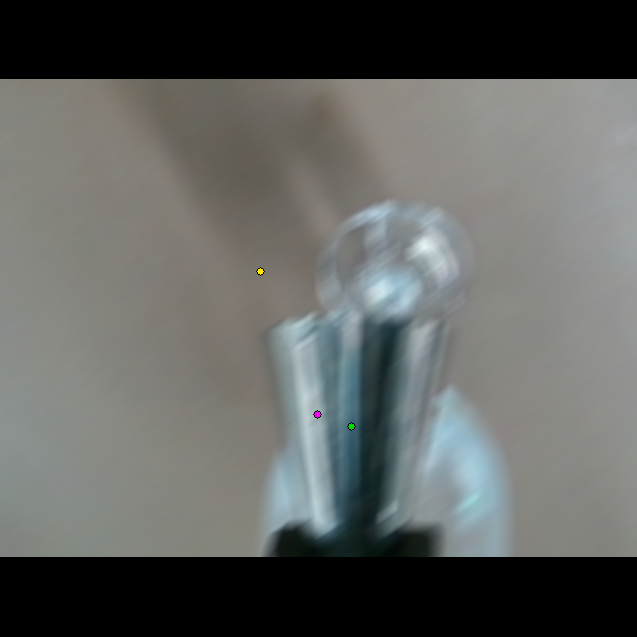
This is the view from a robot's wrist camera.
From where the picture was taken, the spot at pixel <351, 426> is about 13.8 centimeters away.
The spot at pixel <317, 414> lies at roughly 14.0 centimeters from the camera.
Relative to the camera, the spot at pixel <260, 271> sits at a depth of 36.6 centimeters.
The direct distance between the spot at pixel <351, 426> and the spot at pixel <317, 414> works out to 0.7 centimeters.
